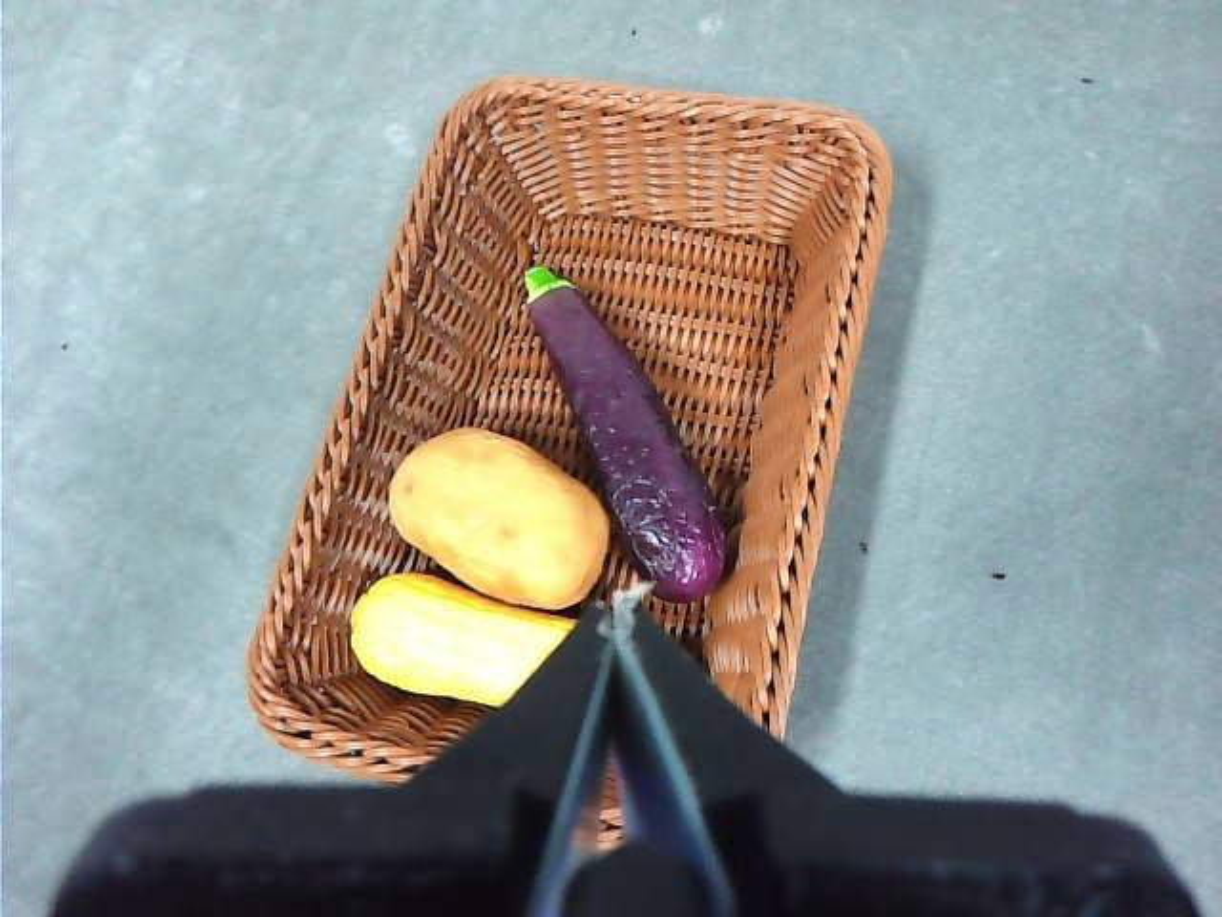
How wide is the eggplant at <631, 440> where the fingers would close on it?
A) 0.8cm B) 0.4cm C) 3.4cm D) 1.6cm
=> C)
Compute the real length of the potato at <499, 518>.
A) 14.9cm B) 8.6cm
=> B)
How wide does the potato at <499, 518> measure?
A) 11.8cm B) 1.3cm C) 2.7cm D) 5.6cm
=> D)
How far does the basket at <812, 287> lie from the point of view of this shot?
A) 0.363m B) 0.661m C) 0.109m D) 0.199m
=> A)
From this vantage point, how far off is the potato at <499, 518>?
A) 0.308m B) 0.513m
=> A)
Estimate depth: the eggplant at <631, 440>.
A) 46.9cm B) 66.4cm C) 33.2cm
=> C)
